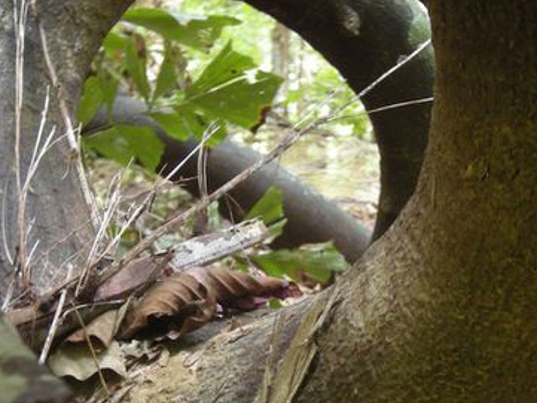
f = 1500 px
What is the distance between the camera and the curled dead leaf at (197, 299), in meters? Reply in plain English. Answer: It's roughly 1.078 metres from the lens.
gripper aperture needed for the curled dead leaf at (197, 299), in meters? Reply in plain English. Answer: That'd be about 0.041 metres.
